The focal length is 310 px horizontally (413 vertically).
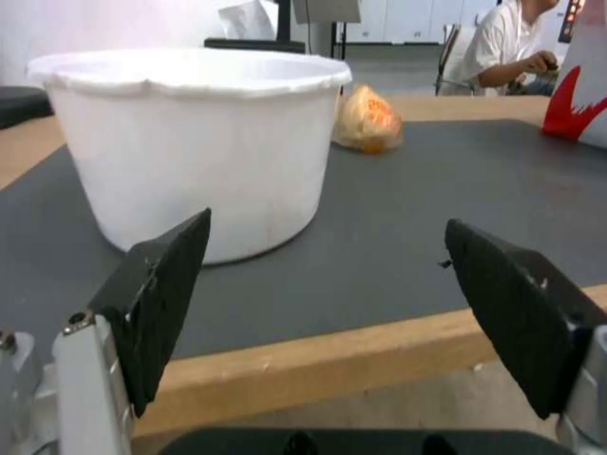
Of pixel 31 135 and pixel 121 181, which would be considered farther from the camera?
pixel 31 135

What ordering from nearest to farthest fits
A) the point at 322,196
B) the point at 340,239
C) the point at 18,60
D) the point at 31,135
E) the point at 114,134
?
the point at 114,134 < the point at 340,239 < the point at 322,196 < the point at 31,135 < the point at 18,60

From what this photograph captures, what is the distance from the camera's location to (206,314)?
0.602 feet

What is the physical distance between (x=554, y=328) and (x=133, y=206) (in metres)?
0.21

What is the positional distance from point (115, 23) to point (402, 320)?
0.74 metres

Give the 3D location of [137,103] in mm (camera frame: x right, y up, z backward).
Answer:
(-85, 48, -158)

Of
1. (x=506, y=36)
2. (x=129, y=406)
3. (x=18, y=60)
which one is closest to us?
(x=129, y=406)

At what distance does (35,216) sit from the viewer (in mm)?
259

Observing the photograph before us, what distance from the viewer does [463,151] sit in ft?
1.46

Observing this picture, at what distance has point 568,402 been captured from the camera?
3.01 inches

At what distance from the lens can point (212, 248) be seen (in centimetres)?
20.5

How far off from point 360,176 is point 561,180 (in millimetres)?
251

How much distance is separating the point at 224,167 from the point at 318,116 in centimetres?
6.8

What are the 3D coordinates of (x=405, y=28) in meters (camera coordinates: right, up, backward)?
(0.934, 1.367, -2.790)

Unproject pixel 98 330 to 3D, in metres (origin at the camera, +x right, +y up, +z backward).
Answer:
(-0.049, -0.018, -0.073)

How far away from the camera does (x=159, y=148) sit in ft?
0.56

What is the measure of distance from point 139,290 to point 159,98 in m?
0.10

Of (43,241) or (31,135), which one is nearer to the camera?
(43,241)

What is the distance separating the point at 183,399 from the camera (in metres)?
0.16

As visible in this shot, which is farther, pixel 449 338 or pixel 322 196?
pixel 322 196

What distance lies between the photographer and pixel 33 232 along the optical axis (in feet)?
0.80

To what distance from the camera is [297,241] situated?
0.25m

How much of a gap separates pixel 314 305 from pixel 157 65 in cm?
25.7
